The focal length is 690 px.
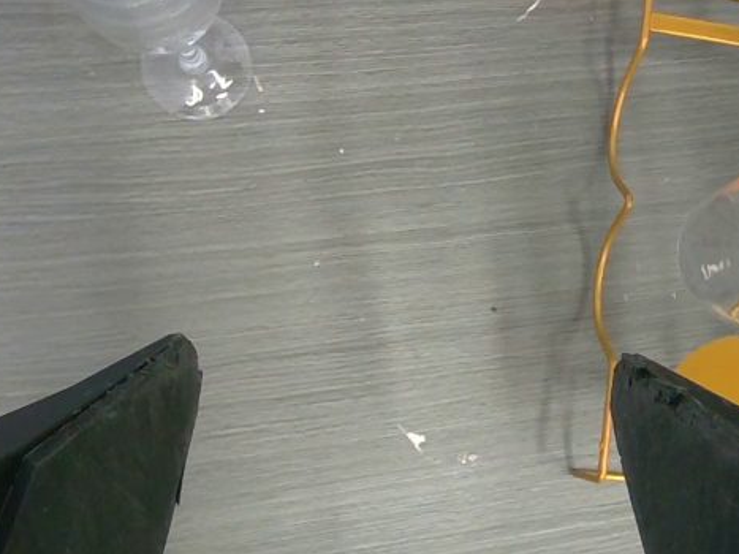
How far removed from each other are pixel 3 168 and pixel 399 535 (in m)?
0.331

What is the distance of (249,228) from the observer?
434 millimetres

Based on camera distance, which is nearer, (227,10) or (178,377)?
(178,377)

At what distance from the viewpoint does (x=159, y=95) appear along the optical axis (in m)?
0.434

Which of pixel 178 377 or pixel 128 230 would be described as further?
pixel 128 230

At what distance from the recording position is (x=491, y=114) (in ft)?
1.458

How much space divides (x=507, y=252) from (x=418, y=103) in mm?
112

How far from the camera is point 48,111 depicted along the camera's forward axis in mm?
431

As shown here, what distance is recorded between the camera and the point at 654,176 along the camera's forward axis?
448 millimetres

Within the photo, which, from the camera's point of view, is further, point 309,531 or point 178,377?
point 309,531

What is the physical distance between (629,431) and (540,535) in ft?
1.105

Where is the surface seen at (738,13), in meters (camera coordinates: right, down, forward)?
(0.257, -0.184, 0.456)

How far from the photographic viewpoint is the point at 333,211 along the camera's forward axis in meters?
0.437

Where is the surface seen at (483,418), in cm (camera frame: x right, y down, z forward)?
(7.4, 9.1, 43.5)

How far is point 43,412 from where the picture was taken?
10.5 cm

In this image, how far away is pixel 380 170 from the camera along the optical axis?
1.441 feet

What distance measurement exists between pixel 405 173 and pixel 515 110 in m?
0.085

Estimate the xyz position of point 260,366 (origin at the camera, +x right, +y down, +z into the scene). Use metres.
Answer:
(-0.067, 0.055, 0.430)

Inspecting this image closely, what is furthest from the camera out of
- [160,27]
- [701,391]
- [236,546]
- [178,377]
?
[236,546]

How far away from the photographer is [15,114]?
1.411ft

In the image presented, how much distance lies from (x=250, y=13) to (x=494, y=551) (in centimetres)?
37.6

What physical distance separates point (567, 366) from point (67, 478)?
0.386 meters

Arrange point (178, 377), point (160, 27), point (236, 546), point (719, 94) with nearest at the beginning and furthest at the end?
point (178, 377)
point (160, 27)
point (236, 546)
point (719, 94)
